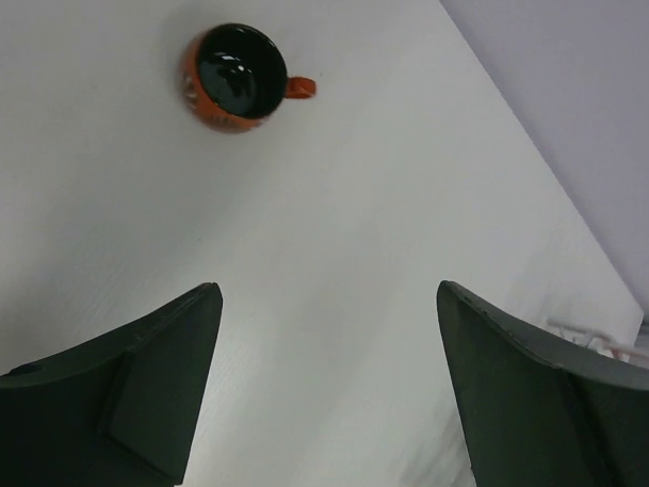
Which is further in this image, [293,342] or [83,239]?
[293,342]

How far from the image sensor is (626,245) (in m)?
0.72

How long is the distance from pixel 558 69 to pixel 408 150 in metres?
0.22

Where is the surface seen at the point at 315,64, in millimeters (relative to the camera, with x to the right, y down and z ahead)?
(-8, -179, 414)

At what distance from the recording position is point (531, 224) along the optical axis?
0.62 meters

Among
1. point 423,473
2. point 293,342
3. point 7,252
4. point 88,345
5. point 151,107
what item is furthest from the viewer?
point 423,473

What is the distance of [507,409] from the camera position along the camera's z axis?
90 millimetres

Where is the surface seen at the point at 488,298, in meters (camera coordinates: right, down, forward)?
(0.228, 0.077, 0.576)

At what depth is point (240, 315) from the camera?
1.270 ft

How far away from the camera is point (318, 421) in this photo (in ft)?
1.44

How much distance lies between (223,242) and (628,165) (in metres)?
0.57

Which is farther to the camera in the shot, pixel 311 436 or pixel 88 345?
pixel 311 436

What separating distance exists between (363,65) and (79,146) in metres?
0.29

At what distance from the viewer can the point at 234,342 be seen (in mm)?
385

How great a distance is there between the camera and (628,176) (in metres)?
0.59

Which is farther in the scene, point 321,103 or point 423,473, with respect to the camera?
point 423,473

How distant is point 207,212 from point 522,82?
1.494ft

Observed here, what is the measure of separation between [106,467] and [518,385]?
8.1cm

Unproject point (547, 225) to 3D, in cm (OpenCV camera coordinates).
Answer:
(34.7, -2.8, 64.4)

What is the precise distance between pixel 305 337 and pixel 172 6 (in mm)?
322

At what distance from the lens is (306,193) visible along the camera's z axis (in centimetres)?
41.7

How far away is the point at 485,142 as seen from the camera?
1.826 ft

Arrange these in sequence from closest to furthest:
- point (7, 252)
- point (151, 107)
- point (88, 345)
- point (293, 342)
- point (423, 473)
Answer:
1. point (88, 345)
2. point (7, 252)
3. point (151, 107)
4. point (293, 342)
5. point (423, 473)
